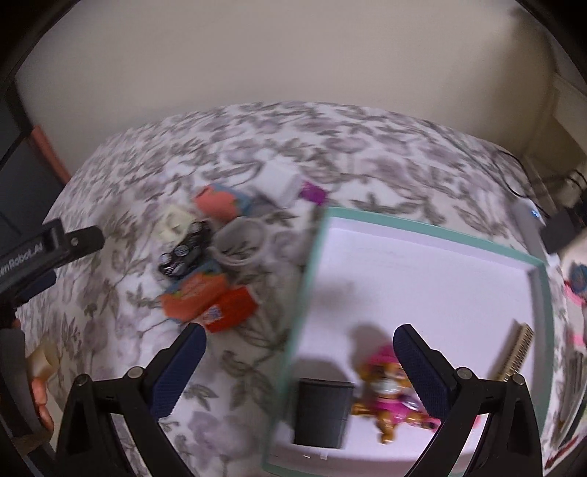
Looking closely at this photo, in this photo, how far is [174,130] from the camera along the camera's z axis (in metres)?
0.404

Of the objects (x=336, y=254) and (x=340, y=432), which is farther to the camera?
(x=336, y=254)

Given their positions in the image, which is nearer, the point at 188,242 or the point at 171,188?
the point at 188,242

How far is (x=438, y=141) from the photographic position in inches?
11.85

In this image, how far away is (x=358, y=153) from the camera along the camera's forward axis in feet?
0.942

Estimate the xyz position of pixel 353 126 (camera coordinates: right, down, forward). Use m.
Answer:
(0.094, -0.221, 0.325)

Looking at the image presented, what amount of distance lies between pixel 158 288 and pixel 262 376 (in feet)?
0.487

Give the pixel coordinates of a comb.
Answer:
(515, 352)

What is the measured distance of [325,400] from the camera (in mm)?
129

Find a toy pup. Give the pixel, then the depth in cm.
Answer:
(388,393), 12.5 cm

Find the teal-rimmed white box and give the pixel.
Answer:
(312, 257)

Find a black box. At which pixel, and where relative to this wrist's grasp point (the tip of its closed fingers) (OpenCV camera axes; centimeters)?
(323, 413), offset (1.6, 6.8, -0.3)

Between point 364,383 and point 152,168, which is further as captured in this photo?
point 152,168

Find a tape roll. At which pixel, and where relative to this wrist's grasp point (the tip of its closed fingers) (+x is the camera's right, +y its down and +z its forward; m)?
[242,242], offset (-0.060, -0.053, 0.105)

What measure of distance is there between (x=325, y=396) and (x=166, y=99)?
711 millimetres

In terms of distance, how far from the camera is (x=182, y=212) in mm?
224

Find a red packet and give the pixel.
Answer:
(230,308)

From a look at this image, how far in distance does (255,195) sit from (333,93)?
1.001ft

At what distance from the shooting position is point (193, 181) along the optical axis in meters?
0.291

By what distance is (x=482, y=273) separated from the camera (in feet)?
0.612

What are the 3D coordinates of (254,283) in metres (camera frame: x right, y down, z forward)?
(-0.041, 0.024, 0.211)

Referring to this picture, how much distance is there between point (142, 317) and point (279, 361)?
16.0 centimetres

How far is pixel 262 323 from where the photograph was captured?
19.2 cm
